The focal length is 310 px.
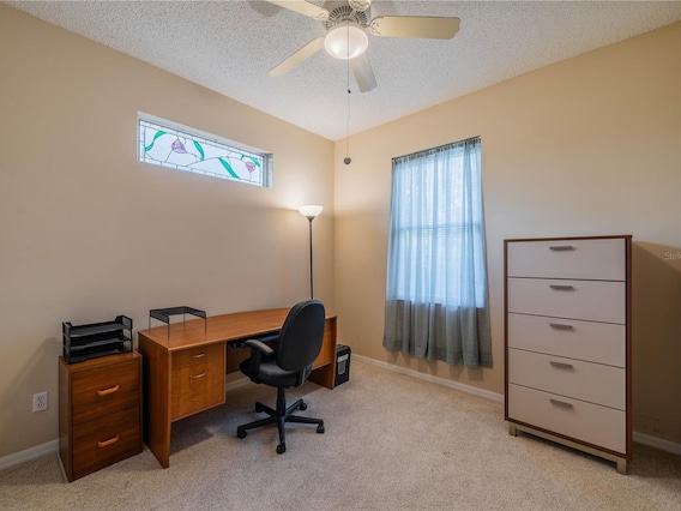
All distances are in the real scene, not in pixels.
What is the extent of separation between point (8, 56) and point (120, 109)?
601mm

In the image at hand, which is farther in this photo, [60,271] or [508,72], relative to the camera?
[508,72]

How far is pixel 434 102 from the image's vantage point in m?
3.16

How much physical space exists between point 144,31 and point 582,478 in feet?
12.8

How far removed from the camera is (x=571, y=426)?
2.09 meters

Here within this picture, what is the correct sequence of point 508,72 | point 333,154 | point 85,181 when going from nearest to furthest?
1. point 85,181
2. point 508,72
3. point 333,154

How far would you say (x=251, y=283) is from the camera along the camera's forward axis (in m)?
3.13

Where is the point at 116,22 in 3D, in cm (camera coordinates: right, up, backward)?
(-147, 152, -197)

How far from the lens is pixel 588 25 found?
2163 mm

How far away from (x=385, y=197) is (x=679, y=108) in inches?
88.2

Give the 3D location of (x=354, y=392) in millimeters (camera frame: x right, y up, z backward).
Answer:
(119, -1282, -2951)

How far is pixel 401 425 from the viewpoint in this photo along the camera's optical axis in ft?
7.92

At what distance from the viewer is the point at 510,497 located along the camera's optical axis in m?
1.71

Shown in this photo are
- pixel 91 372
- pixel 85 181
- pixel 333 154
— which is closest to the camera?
pixel 91 372

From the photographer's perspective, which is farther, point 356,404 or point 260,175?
point 260,175

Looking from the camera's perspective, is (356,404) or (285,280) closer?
(356,404)

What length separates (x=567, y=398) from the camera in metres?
2.11

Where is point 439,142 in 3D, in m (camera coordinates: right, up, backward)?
(0.97, 1.13, -3.19)

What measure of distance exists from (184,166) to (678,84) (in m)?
3.60

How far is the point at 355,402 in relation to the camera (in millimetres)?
2758

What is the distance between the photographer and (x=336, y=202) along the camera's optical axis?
13.3 feet

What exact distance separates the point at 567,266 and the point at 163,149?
10.3ft

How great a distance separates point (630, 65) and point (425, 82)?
54.0 inches
